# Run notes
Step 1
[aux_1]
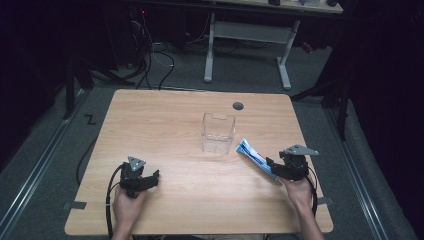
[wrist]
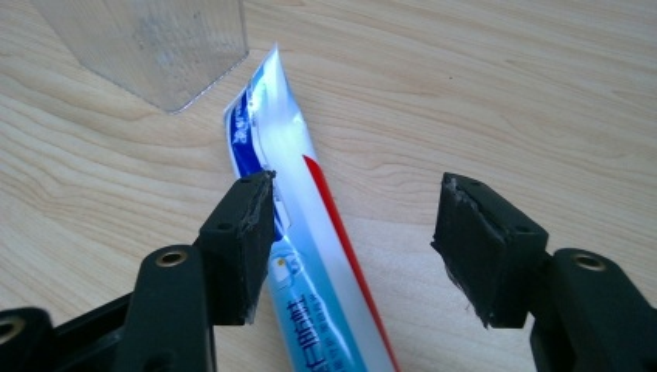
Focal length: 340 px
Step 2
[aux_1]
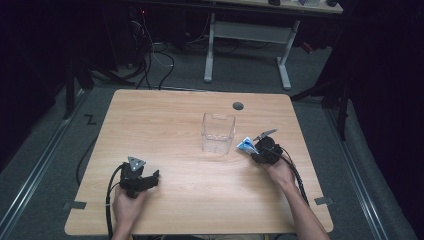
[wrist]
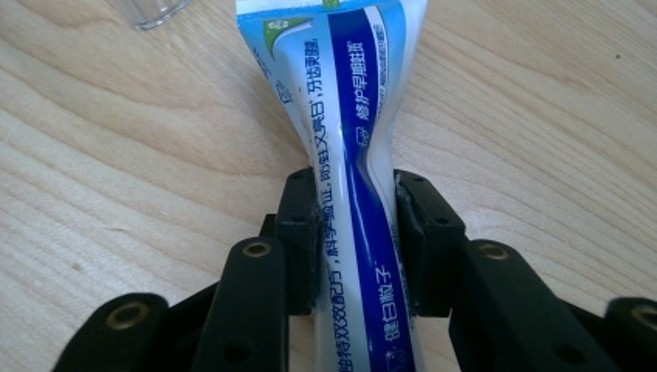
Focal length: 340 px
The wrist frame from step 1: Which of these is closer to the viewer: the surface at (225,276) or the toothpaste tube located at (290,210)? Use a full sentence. Between the surface at (225,276) and the toothpaste tube located at (290,210), the lens is nearest to the surface at (225,276).
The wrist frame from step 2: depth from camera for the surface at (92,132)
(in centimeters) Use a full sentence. The photo places the surface at (92,132) at a depth of 11.4 centimeters.
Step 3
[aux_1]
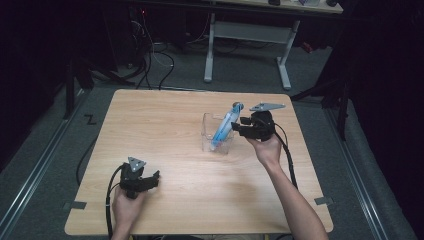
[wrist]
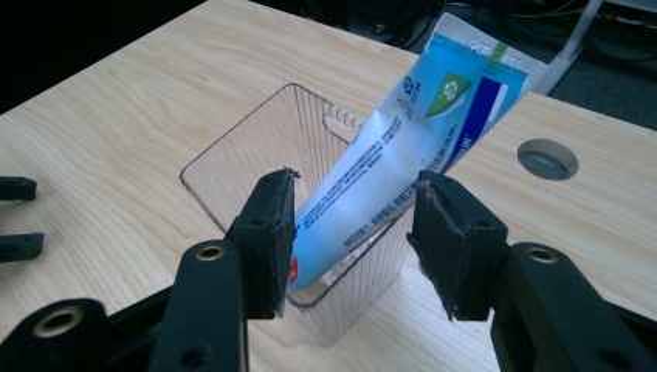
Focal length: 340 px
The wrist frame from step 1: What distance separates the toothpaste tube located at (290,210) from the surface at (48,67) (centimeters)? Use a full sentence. The distance of the toothpaste tube located at (290,210) from the surface at (48,67) is about 23.0 centimeters.
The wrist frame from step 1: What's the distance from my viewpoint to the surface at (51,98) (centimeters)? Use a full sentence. Along the camera's viewing axis, the surface at (51,98) is 22.5 centimeters out.
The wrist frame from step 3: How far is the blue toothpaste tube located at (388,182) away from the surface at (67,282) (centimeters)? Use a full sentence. The vector from the blue toothpaste tube located at (388,182) to the surface at (67,282) has a length of 28.1 centimeters.
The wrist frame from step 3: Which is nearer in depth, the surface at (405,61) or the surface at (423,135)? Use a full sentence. Between the surface at (423,135) and the surface at (405,61), the nearer to the camera turns out to be the surface at (423,135).
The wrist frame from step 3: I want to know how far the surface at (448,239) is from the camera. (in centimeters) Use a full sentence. Seen from the camera, the surface at (448,239) lies at a depth of 8.1 centimeters.
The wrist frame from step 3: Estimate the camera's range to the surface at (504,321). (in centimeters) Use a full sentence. Relative to the camera, the surface at (504,321) sits at a depth of 7.1 centimeters.
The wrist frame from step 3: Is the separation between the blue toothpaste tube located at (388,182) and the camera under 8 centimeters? No
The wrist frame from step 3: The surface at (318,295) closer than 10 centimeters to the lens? No
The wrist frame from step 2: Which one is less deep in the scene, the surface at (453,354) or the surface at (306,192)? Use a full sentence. Checking the surface at (453,354) against the surface at (306,192), the one with less depth is the surface at (306,192).
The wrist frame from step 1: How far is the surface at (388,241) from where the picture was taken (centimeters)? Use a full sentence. The range from the camera to the surface at (388,241) is 17.6 centimeters.
